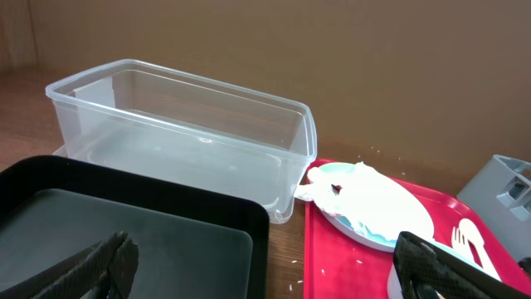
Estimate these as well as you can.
Quick check: fingertips to the white fork at 460,241, along the approach axis, how far in mm?

224 mm

From the wrist camera, does the white fork at 460,241 show up left or right of the gripper?

right

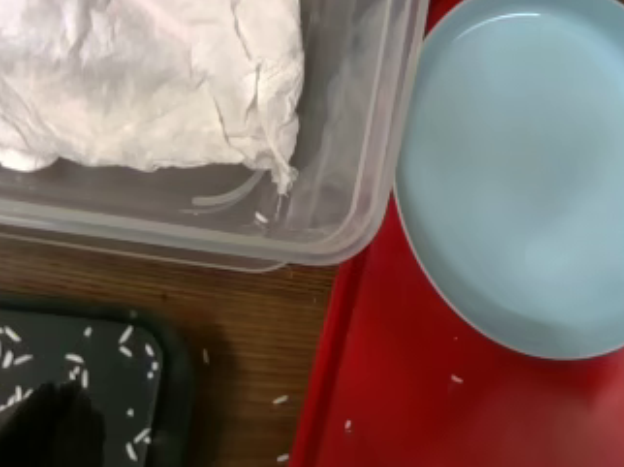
Quick check: fingertips to the pale blue plate at 553,169, along the approach axis, how far in mm?

223 mm

From the wrist camera, does the pale blue plate at 553,169 show up left or right of the gripper?

right

